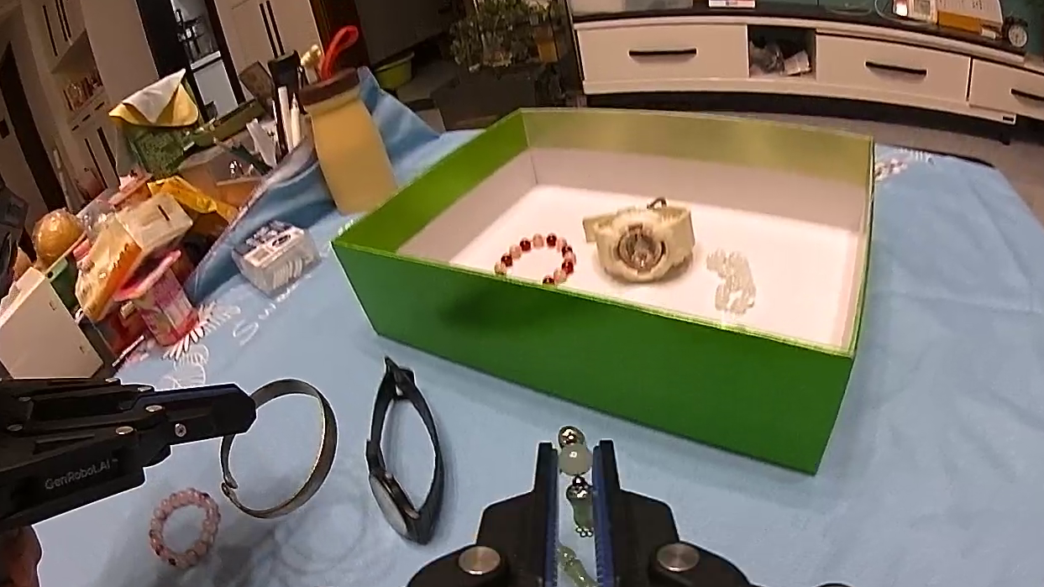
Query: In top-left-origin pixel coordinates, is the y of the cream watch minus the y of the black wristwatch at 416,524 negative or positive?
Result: Negative
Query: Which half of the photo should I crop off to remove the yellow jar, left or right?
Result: Left
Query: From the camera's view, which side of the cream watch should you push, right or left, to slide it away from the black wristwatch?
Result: Left
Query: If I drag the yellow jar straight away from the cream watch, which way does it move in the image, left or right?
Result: Left
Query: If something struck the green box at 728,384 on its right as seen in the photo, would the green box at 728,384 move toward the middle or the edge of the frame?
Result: The middle
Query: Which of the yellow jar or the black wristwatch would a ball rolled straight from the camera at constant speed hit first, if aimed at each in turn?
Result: The black wristwatch
